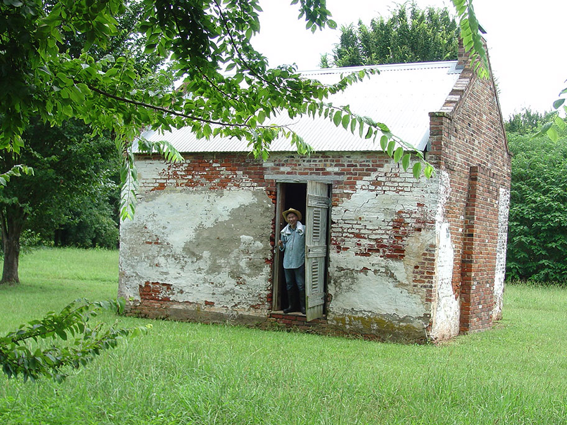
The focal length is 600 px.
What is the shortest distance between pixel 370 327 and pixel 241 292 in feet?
8.18

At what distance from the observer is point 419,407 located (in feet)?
17.7

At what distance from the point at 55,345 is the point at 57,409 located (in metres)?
2.11

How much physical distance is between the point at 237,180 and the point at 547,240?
17.4m

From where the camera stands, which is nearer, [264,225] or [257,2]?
[257,2]

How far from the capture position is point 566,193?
2399 centimetres

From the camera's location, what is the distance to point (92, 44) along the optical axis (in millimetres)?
2328

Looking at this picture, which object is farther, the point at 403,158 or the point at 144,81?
the point at 144,81

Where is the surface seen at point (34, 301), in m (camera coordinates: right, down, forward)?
(-5.62, 2.00, 13.50)

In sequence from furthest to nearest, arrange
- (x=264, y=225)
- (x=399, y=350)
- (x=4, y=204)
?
(x=4, y=204) > (x=264, y=225) > (x=399, y=350)

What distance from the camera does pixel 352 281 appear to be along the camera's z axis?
10.3 meters

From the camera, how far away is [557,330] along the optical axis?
12373mm

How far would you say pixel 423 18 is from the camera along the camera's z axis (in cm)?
3030

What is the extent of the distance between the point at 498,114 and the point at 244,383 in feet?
31.4

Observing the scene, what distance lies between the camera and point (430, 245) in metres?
9.87

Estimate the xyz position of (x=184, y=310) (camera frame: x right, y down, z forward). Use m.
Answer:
(-1.92, 1.91, 11.62)

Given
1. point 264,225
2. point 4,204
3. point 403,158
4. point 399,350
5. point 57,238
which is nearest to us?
point 403,158

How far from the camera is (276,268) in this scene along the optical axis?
11.0 meters

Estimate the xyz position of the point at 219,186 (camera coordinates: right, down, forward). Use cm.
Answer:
(-123, -50, 1142)

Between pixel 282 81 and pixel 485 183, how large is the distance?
988cm

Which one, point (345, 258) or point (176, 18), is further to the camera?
point (345, 258)

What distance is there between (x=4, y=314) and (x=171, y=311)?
3.08 meters

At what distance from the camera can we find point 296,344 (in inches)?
360
